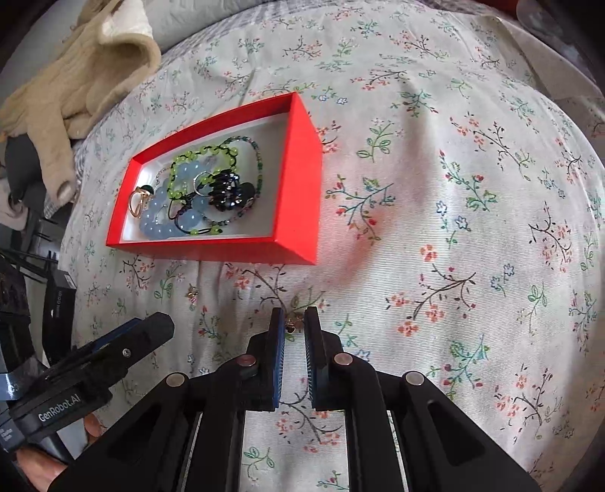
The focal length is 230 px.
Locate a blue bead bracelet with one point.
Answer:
(159,223)

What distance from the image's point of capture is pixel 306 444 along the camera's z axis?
110 millimetres

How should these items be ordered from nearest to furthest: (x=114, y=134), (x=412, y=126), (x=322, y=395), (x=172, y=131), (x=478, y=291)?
(x=322, y=395) → (x=478, y=291) → (x=412, y=126) → (x=172, y=131) → (x=114, y=134)

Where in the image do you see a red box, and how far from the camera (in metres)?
[303, 182], 0.123 metres

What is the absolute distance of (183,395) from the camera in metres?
0.06

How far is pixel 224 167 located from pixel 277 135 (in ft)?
0.13

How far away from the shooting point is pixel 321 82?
186 millimetres

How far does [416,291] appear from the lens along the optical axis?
120 millimetres

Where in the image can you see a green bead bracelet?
(194, 154)

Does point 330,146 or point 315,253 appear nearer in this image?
point 315,253

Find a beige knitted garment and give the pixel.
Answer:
[75,95]

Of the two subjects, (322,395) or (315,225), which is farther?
(315,225)

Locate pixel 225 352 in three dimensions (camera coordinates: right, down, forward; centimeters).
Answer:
(-5.1, 7.0, 15.4)

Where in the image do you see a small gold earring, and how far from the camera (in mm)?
(193, 293), 180 mm

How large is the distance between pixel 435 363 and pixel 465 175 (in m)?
0.13

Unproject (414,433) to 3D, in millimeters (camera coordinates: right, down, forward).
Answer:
(33, 49, 45)

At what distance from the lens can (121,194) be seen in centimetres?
17.3

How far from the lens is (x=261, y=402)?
0.06 m

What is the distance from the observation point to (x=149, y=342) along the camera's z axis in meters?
0.11

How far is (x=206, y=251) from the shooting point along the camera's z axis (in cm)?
13.3

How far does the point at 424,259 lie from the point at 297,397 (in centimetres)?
11.3

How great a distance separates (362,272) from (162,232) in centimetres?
13.7
